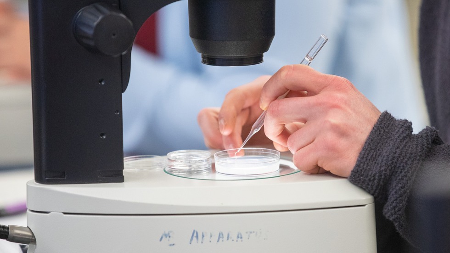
Q1. Give me a length estimate for the circular glass stage plate. I need it in cm. Use a full sentence.
A1. The overall length of the circular glass stage plate works out to 11.3 centimetres.

Q2. Give me a length estimate for the petri dish at [247, 161]. I need it in cm. Use a full sentence.
A2. The overall length of the petri dish at [247, 161] works out to 5.5 centimetres.

